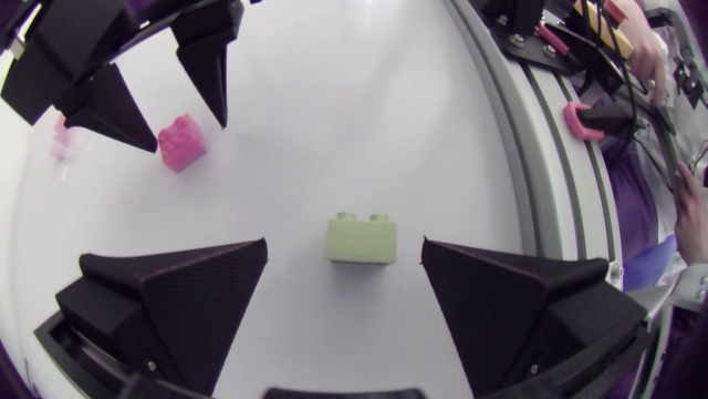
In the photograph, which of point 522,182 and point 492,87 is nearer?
point 522,182

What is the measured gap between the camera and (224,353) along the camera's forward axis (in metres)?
0.063

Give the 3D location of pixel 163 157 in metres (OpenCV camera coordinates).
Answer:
(-0.130, -0.016, 0.147)

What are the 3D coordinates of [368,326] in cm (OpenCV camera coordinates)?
(1.4, 8.1, 12.3)

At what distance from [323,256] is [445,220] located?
0.076 m

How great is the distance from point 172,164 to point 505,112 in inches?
9.72

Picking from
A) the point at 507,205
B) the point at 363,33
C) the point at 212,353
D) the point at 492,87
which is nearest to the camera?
the point at 212,353

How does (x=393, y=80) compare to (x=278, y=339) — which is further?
(x=393, y=80)

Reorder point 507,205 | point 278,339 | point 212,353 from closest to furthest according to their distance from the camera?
point 212,353, point 278,339, point 507,205

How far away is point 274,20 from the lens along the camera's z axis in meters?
0.229

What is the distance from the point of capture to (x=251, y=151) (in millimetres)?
167

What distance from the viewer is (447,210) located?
0.146 metres

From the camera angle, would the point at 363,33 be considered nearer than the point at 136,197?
No

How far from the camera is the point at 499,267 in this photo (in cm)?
5.4

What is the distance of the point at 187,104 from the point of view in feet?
0.620

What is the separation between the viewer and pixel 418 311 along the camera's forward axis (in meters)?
0.125

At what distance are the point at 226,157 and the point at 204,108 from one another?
0.201 feet

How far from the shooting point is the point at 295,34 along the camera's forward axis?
0.214m

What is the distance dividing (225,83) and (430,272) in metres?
0.141

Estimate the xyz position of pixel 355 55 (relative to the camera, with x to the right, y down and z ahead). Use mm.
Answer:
(10, -107, 197)

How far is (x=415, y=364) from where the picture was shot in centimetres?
11.2

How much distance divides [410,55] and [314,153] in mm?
125

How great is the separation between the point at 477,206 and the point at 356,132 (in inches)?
3.73
